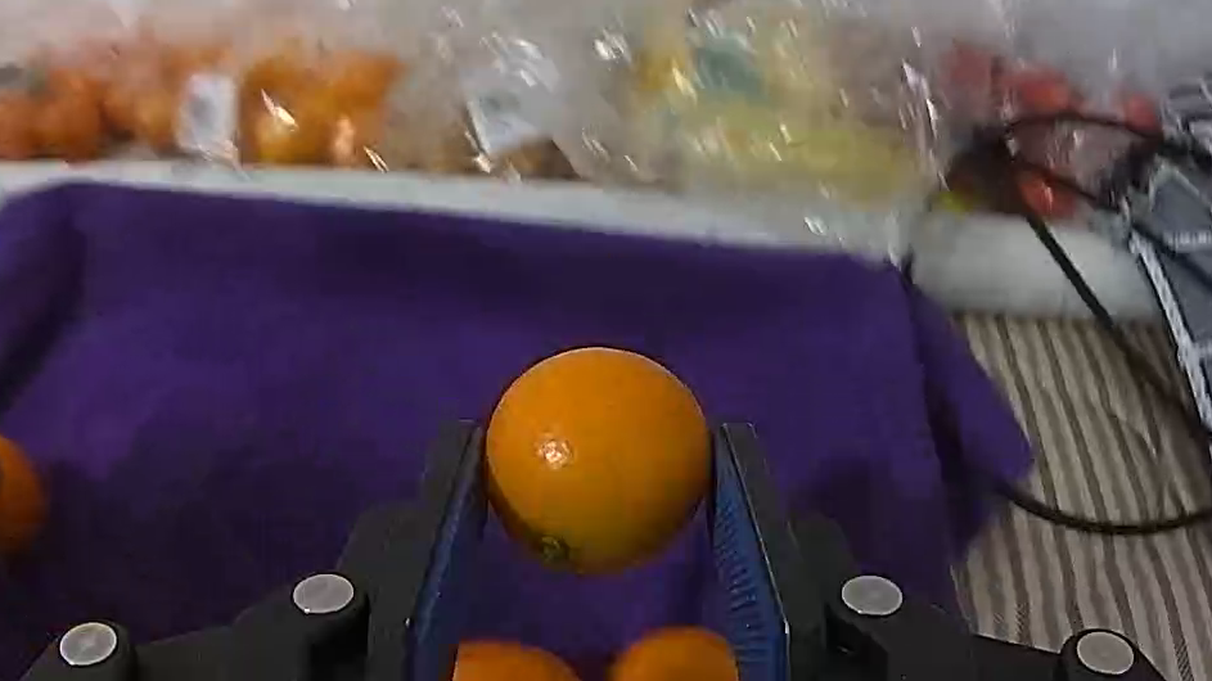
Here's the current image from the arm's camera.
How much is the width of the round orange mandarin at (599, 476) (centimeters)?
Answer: 3.2 centimeters.
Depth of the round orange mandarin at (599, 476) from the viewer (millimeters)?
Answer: 103 millimeters.
